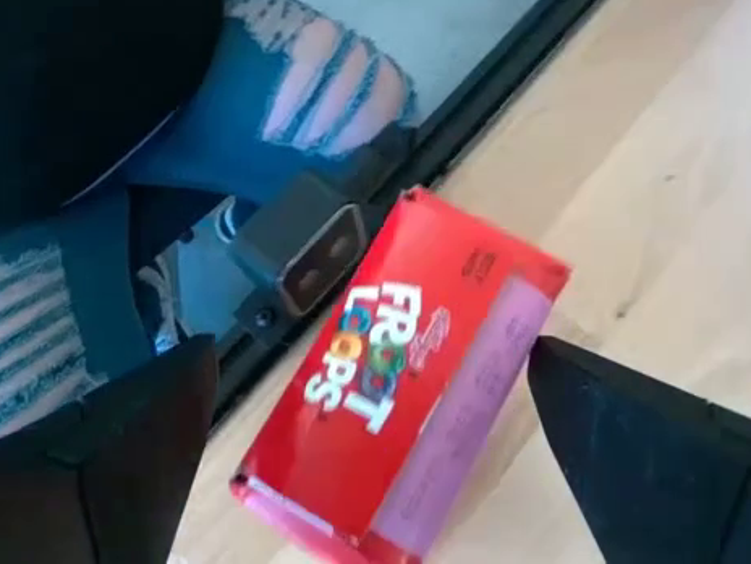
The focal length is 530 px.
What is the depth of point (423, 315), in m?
0.103
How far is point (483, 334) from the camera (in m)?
0.101
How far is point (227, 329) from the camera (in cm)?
23.8
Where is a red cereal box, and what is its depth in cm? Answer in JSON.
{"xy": [369, 441], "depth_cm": 9.6}
